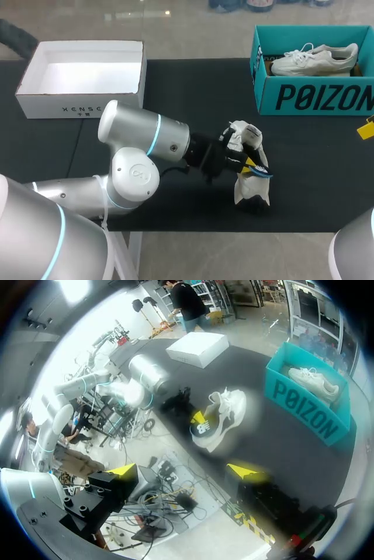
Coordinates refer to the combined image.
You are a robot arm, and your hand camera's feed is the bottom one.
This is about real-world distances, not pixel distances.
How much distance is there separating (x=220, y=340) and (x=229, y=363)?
0.18 m

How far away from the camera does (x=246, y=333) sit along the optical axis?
189.3 cm

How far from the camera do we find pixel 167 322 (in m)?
3.84

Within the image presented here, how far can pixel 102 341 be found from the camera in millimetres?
1135

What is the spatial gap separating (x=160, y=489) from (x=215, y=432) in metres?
1.02

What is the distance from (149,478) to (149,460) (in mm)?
431

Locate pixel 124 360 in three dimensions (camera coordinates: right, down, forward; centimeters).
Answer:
(-90.5, -95.0, 160.6)

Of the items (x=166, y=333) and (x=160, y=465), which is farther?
(x=166, y=333)

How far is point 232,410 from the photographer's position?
1.394 ft

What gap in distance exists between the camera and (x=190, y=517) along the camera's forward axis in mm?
863

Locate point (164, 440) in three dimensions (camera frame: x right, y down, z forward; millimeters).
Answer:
(-239, 234, 1534)

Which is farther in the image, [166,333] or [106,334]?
[166,333]

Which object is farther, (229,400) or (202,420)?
(229,400)

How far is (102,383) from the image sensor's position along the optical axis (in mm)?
475

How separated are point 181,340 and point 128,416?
62.75 inches

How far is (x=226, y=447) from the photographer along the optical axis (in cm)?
43.3

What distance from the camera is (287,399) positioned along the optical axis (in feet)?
1.09
